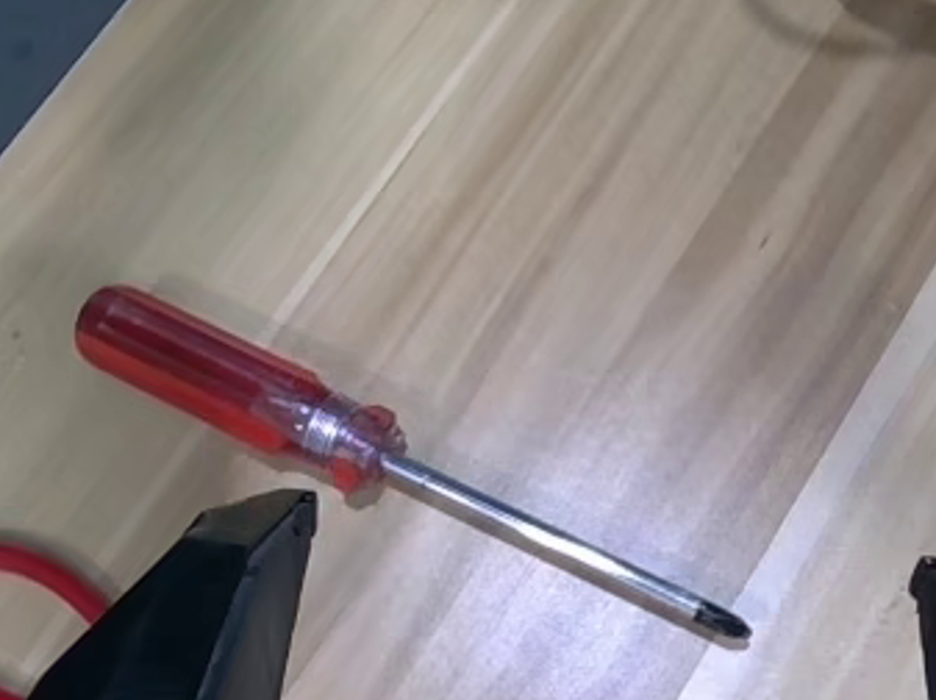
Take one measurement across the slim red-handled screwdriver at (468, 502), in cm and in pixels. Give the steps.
Actual span ≈ 18.1 cm
Endpoints: (84, 310), (740, 638)
Apparent span = √((740 − 84)² + (638 − 310)²) = 733 px
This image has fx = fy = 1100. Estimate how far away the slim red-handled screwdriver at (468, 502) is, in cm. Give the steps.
Depth = focal length × actual span ÷ apparent span = 1100 × 18.1 ÷ 733 = 27.2 cm
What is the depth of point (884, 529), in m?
0.25
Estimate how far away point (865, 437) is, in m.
0.25
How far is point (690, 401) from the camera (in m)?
0.26
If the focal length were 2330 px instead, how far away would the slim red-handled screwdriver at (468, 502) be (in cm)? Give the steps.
Depth = focal length × actual span ÷ apparent span = 2330 × 18.1 ÷ 733 = 57.5 cm
